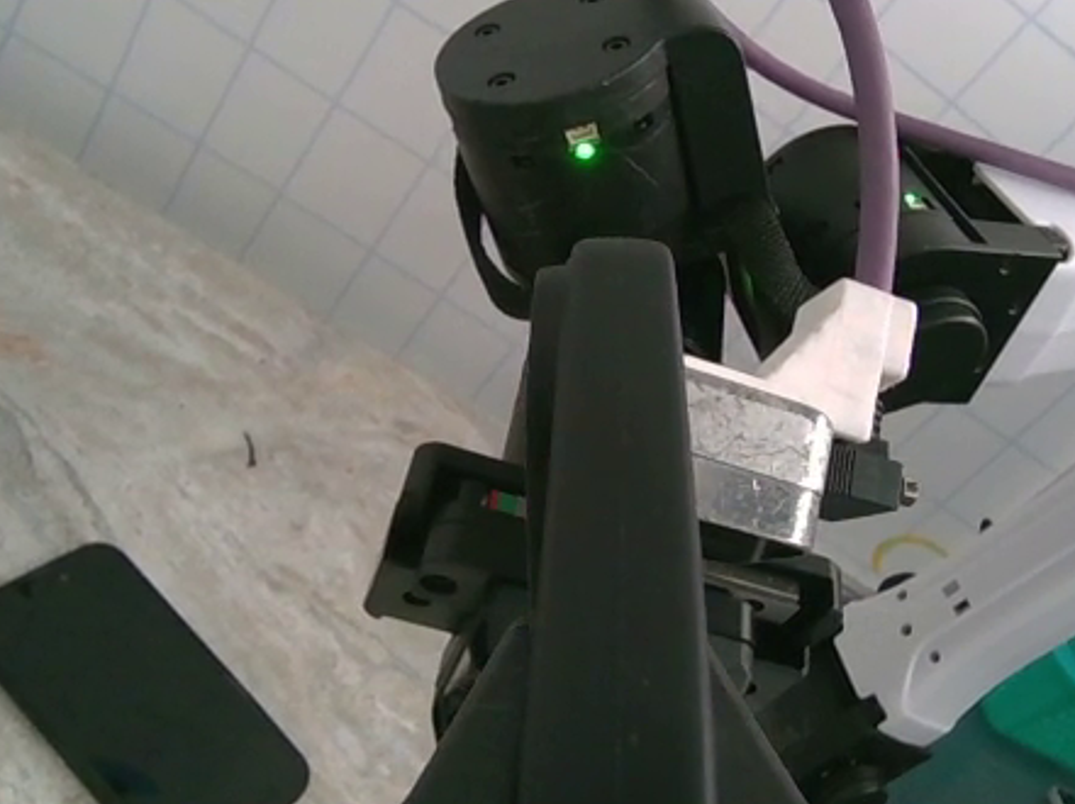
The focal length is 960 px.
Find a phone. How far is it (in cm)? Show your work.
Position in the image: (164, 737)
Edges: (66, 764), (205, 646)
Size in the image = sqrt((205 - 66)^2 + (764 - 646)^2) = 182 px
Physical size ≈ 7.2 cm
Distance = focal length * physical size / size in the image = 960 * 7.2 / 182 = 38.0 cm
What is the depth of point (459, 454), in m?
0.205
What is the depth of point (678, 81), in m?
0.218
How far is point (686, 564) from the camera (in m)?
0.074
